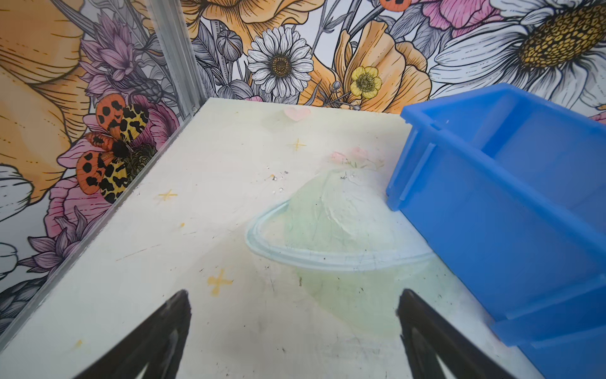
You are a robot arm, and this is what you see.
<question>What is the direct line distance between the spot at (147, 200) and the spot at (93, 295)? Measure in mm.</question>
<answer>106mm</answer>
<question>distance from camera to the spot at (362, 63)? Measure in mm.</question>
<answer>390mm</answer>
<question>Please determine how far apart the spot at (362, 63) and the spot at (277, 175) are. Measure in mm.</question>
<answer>260mm</answer>
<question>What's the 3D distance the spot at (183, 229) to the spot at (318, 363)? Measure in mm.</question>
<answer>185mm</answer>
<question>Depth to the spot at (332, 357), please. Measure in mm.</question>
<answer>170mm</answer>
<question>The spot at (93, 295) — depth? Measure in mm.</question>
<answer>197mm</answer>
